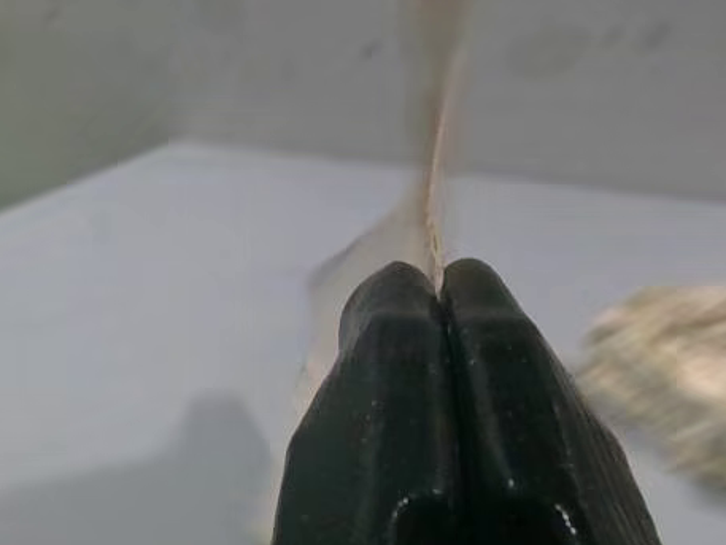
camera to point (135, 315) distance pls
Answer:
331mm
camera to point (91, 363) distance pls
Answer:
286mm
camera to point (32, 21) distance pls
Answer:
803mm
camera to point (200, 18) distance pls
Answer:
794mm
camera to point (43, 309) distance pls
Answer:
330mm
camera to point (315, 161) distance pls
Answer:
793mm
